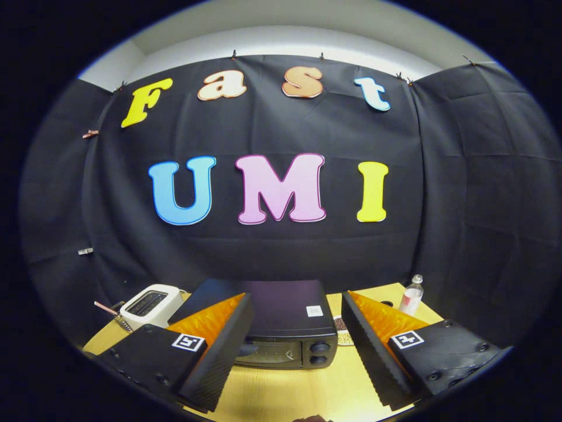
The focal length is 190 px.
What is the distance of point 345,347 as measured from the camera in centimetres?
34.5

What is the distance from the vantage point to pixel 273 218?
32.40 inches

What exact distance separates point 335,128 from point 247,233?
70.5 centimetres

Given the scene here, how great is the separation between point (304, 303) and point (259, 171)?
630mm

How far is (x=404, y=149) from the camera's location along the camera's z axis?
879 millimetres

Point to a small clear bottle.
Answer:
[411,296]

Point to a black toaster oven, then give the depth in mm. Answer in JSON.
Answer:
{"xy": [281, 322], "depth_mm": 289}

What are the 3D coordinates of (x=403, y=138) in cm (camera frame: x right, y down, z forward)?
(70.2, -49.7, 87.8)

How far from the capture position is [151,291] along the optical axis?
410mm

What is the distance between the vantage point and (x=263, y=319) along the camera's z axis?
0.975ft

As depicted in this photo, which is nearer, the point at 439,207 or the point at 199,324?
the point at 199,324

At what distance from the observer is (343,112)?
32.83 inches

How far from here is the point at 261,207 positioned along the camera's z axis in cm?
81.9

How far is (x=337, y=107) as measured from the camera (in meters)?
0.829

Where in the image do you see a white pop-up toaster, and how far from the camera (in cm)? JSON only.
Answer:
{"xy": [150, 305], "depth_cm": 33.7}

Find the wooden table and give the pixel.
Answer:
[295, 392]

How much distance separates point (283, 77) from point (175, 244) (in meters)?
1.100

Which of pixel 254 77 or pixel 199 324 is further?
pixel 254 77

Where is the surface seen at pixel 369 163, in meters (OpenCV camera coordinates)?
(0.431, -0.276, 0.853)

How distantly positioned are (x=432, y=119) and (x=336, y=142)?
720 millimetres
